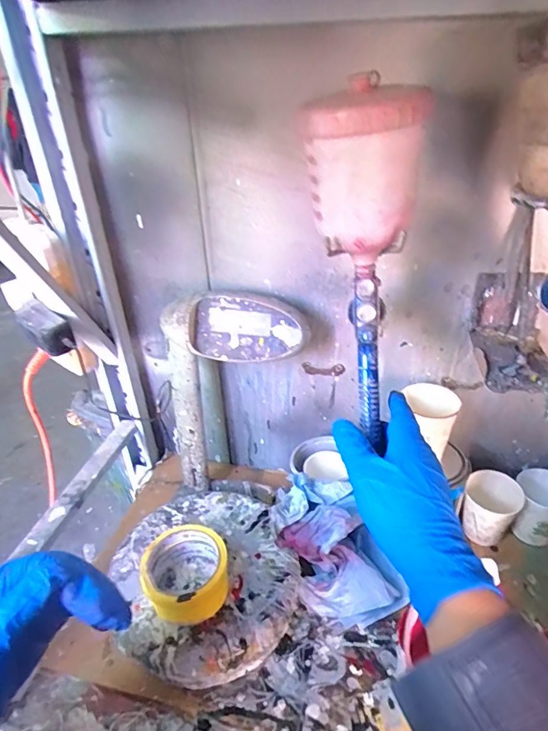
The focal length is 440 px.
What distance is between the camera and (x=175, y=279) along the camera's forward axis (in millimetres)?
607

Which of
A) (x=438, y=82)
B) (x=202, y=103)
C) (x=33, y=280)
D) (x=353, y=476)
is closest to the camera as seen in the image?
(x=353, y=476)

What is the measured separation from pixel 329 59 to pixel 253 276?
245 mm

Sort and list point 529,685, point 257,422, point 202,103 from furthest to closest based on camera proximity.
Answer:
point 257,422, point 202,103, point 529,685

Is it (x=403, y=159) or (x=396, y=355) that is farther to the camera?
(x=396, y=355)

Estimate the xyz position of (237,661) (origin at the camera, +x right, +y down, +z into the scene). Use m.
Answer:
(-0.037, 0.303, 0.452)

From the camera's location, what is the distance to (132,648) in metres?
0.456

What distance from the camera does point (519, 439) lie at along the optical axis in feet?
1.993

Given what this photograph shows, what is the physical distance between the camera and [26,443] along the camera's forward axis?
7.182ft

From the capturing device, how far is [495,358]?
47.4cm

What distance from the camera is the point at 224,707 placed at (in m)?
0.461

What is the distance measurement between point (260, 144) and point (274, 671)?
58.3cm

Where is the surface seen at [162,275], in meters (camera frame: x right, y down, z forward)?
(-0.155, -0.125, 0.610)

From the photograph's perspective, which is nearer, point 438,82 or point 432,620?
point 432,620

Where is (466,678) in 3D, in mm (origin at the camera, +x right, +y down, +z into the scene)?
(100, 164, 231)

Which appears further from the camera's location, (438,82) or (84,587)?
(438,82)

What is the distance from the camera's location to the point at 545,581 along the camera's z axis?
0.563m

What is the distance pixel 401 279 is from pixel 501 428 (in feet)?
0.848

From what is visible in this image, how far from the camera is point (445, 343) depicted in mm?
558

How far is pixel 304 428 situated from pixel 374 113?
18.55 inches

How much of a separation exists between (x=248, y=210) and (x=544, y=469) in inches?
20.77

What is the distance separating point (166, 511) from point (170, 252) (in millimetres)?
351

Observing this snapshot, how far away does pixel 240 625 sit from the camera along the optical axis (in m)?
0.465
